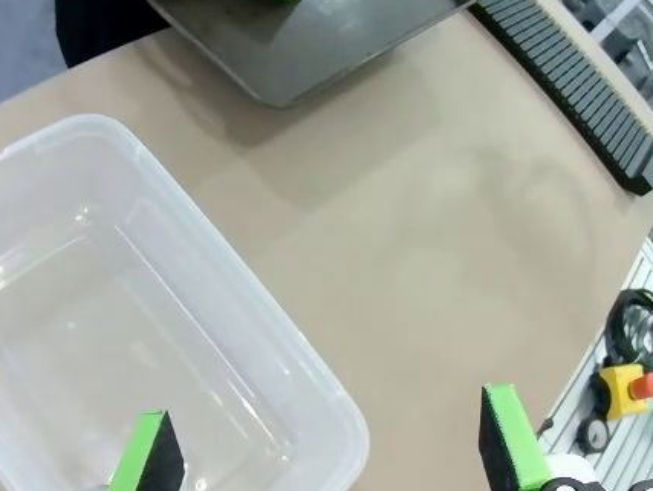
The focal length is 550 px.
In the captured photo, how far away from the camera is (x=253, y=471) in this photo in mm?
427

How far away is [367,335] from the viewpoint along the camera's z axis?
522 mm

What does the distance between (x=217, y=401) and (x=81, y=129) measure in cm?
24.3

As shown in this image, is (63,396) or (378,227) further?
(378,227)

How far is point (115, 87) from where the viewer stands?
0.520m

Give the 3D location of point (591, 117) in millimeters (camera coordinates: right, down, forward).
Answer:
(423, -203, 802)

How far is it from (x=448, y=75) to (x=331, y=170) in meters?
0.267

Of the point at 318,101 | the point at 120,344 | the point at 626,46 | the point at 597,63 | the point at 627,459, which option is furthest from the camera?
the point at 626,46

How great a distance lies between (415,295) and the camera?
1.841 ft

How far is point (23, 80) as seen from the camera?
56.68 inches

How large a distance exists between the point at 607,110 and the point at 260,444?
2.513ft

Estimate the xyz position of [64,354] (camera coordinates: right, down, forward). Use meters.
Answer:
(-0.208, 0.087, 0.404)

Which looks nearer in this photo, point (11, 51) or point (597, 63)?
point (597, 63)

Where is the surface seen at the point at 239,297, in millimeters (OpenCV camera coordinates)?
(-61, 37, 388)

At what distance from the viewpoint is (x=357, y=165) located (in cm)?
59.6

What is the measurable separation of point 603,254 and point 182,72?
0.597 m

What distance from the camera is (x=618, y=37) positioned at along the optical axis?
2.267 metres

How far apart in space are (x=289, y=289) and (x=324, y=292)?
0.035 meters

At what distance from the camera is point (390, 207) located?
0.592 meters

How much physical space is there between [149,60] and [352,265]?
304mm

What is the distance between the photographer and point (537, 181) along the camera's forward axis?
2.342ft

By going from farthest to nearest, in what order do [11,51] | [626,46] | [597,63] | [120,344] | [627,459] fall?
1. [626,46]
2. [11,51]
3. [597,63]
4. [627,459]
5. [120,344]

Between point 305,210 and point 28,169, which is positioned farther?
point 305,210
